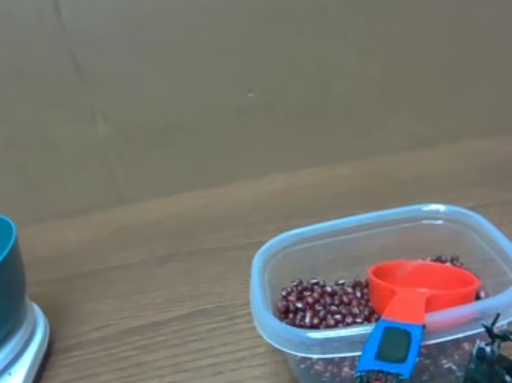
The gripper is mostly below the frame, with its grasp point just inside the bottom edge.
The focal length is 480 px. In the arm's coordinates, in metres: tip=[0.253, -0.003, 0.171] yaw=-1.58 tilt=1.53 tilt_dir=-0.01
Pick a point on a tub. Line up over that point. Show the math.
Tub: at (322, 307)
Where the gripper would land: below the image
Gap right in the image ≈ 0.030 m
Gap up in the image ≈ 0.191 m
Image right, in the arm's axes = (cos(yaw), sin(yaw)) = (cos(-1.58), sin(-1.58)) = (-0.009, -1.000)
Image up, in the arm's axes = (-sin(yaw), cos(yaw)) = (1.000, -0.009)
Move = gap right × image right + gap up × image up = 0.030 × (-0.009, -1.000) + 0.191 × (1.000, -0.009) = (0.191, -0.032) m
New position = tip + move = (0.253, -0.003) + (0.191, -0.032) = (0.444, -0.035) m
Distance to move = √(0.191² + (-0.032)²) = 0.194 m
Lined up to begin with (within 0.02 m)? 0.194 ≥ 0.02, so no
